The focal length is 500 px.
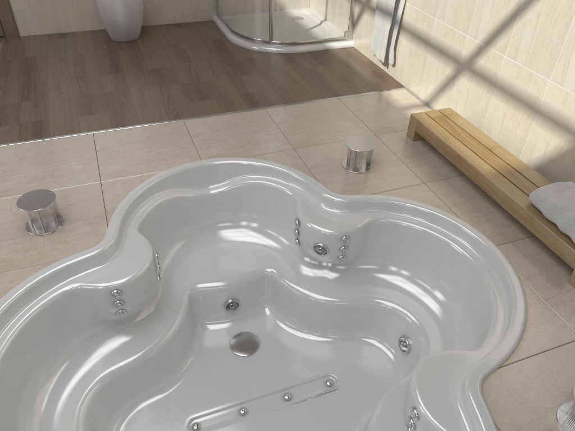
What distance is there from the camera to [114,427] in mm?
2096

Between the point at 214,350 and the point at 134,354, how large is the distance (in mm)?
438

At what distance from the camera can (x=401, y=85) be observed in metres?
3.38

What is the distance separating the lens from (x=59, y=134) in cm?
273

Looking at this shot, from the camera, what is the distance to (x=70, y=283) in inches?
76.5

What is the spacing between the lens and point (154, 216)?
7.79ft

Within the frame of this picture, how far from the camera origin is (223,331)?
8.26 feet

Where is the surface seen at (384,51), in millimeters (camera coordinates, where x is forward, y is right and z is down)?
(3358, 657, -1107)

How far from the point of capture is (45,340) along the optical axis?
192cm

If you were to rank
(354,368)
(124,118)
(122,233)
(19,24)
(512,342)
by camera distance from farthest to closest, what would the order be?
(19,24) → (124,118) → (354,368) → (122,233) → (512,342)

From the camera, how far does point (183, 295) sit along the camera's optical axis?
93.4 inches

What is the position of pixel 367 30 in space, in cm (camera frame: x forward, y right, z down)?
(367, 59, -137)

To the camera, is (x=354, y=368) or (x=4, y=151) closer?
(x=354, y=368)

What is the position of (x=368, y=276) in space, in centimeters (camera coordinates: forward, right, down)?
(248, 40, 31)

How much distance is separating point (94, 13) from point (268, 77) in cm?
163

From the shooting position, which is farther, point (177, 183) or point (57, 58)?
point (57, 58)

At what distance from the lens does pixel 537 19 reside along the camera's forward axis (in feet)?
7.44

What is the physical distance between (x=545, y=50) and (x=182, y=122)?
1892 mm

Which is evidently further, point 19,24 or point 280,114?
point 19,24

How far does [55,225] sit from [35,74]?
1.68 meters

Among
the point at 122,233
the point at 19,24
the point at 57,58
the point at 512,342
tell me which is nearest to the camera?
the point at 512,342

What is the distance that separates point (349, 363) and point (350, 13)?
8.67 ft

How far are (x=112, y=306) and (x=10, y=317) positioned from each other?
364 millimetres
